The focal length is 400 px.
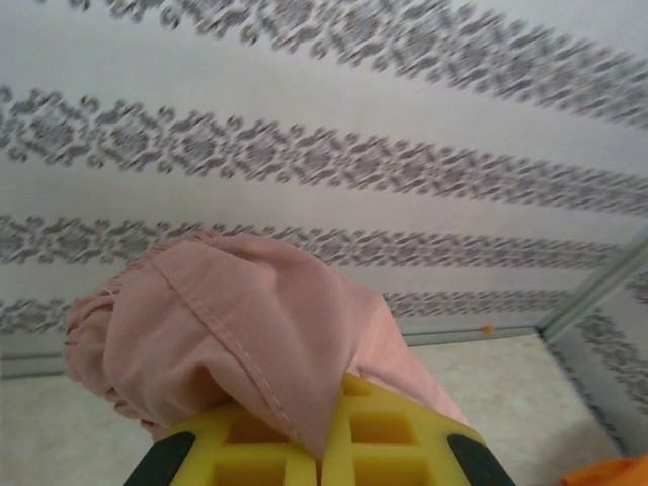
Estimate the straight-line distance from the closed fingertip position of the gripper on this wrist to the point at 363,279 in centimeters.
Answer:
51.1

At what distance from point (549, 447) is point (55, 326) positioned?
2.504ft

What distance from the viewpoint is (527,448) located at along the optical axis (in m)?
0.633

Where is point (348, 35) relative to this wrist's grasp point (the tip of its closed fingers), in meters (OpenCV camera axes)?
(0.026, -0.212, 0.241)

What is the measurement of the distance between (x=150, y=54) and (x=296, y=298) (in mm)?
299

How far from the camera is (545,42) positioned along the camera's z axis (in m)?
0.381

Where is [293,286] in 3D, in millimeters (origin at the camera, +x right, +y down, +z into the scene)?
(-6, 9, 93)

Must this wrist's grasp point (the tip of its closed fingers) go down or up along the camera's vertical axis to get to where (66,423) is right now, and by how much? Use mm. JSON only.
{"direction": "down", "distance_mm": 181}

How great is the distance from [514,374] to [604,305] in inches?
9.08

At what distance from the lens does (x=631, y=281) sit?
723 millimetres

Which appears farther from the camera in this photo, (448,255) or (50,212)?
(448,255)

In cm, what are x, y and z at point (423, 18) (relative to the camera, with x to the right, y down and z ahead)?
(9.1, -19.5, 33.9)

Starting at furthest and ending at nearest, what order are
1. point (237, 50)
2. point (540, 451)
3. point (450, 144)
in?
point (540, 451) > point (450, 144) > point (237, 50)

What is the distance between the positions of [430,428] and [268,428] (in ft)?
0.094

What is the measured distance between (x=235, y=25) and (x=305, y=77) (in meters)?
0.072

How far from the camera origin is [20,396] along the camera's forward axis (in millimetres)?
485

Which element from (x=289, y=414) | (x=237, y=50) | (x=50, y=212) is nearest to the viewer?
(x=289, y=414)

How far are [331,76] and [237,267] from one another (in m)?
0.312

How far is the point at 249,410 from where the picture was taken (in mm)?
72

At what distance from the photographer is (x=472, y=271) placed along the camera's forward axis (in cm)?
65.6

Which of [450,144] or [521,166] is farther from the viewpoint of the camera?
[521,166]

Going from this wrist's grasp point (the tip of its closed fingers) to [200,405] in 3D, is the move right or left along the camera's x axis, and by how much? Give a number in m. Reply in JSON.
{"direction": "left", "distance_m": 0.024}

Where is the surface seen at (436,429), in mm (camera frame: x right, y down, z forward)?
(20, 30, 65)

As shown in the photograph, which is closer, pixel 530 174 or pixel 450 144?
pixel 450 144

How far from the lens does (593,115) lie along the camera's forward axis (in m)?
0.466

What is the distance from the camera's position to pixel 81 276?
45.7 cm

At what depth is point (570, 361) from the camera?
0.820m
